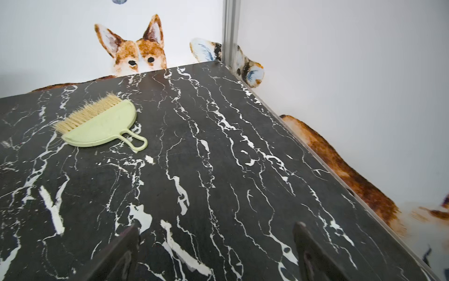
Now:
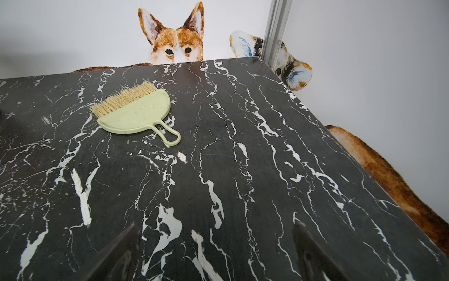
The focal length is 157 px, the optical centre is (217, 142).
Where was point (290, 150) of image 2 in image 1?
[246, 140]
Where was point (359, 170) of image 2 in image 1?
[300, 148]
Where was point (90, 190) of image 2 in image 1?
[61, 202]
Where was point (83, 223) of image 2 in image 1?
[57, 233]
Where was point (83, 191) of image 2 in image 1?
[53, 205]
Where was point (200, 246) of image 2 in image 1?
[169, 232]
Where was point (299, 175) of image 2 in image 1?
[252, 160]
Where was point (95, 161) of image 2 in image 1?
[63, 176]
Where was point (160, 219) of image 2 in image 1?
[131, 216]
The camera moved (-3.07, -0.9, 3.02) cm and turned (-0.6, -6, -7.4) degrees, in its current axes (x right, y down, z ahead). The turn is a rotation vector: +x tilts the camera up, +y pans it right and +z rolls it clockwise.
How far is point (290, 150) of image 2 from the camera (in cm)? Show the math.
In image 1: (246, 140)
Lens distortion: small
With the camera's turn undone = (246, 140) rotated by (0.6, 6, 7.4) degrees = (263, 143)
Parallax in x = 263 - 290 = -27 px
Pixels from centre = 263 - 217 = 46 px
Depth = (focal length * move right - pixels from centre * move ahead) / parallax = (157 * (-3.07) - 46 * 3.02) / (-27) = (-481.99 - 138.92) / (-27) = -620.91 / (-27) = 23.0 cm
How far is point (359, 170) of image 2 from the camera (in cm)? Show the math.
In image 1: (300, 148)
Lens distortion: small
With the camera's turn undone = (300, 148) rotated by (0.6, 6, 7.4) degrees = (321, 159)
Parallax in x = 321 - 359 = -38 px
Pixels from centre = 321 - 217 = 104 px
Depth = (focal length * move right - pixels from centre * move ahead) / parallax = (157 * (-3.07) - 104 * 3.02) / (-38) = (-481.99 - 314.08) / (-38) = -796.07 / (-38) = 20.9 cm
